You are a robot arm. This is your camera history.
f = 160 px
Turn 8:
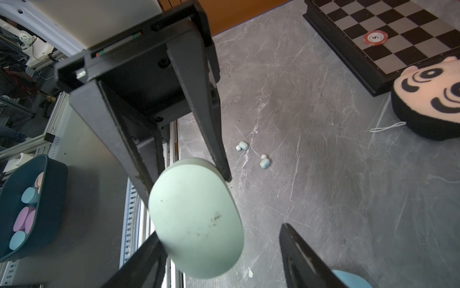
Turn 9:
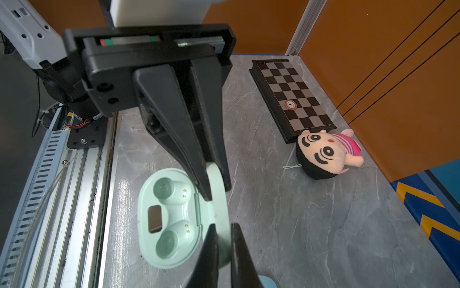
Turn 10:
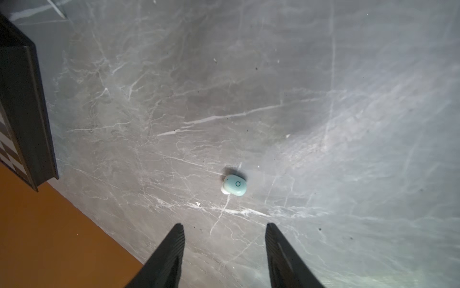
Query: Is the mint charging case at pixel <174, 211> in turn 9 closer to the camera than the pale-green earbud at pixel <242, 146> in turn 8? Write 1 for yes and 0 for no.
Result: 1
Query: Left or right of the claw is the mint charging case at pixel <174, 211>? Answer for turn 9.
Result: left
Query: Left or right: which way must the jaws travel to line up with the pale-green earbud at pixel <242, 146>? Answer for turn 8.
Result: right
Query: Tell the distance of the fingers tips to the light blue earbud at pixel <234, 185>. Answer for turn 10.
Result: ~4.9cm
